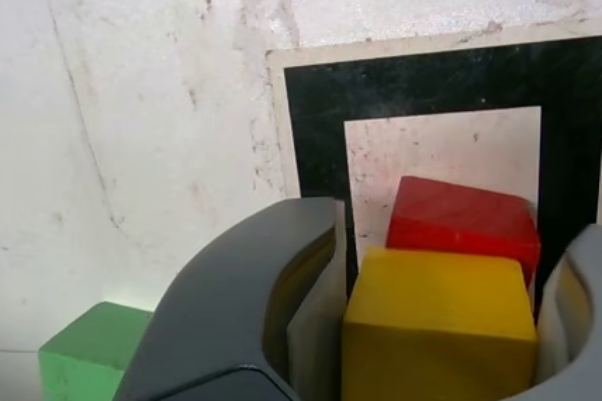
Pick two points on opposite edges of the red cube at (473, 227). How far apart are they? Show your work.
Physical span ≈ 4.1 cm
Edges: (394, 204), (539, 246)
Apparent span = √((539 − 394)² + (246 − 204)²) = 151 px
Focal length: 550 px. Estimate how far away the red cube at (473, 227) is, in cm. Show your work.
Distance from the camera = focal length × physical span / apparent span = 550 × 4.1 / 151 = 14.9 cm
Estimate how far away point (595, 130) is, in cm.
16.4
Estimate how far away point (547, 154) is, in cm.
16.9
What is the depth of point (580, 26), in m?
0.15
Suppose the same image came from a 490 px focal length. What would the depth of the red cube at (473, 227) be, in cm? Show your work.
Distance from the camera = focal length × physical span / apparent span = 490 × 4.1 / 151 = 13.3 cm
